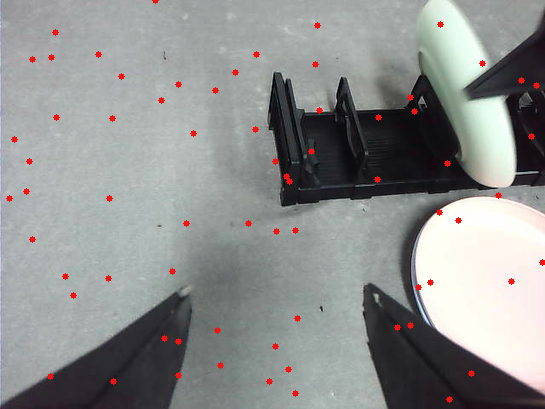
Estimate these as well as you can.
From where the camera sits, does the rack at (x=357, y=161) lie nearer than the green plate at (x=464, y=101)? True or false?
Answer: False.
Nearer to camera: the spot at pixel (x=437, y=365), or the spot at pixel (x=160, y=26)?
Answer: The spot at pixel (x=437, y=365).
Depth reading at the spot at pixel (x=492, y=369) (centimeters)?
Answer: 7.6 centimetres.
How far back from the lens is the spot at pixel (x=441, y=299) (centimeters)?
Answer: 37.4 centimetres.
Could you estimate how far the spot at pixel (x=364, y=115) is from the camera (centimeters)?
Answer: 46.7 centimetres.
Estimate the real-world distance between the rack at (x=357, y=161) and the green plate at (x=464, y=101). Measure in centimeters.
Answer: 10.9 centimetres.
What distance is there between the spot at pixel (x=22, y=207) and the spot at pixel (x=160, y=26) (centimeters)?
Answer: 30.2 centimetres.
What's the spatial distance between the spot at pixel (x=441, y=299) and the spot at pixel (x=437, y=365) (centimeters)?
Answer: 32.8 centimetres.
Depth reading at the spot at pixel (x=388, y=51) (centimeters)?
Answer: 55.5 centimetres.
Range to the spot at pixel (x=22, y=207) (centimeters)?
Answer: 38.3 centimetres.
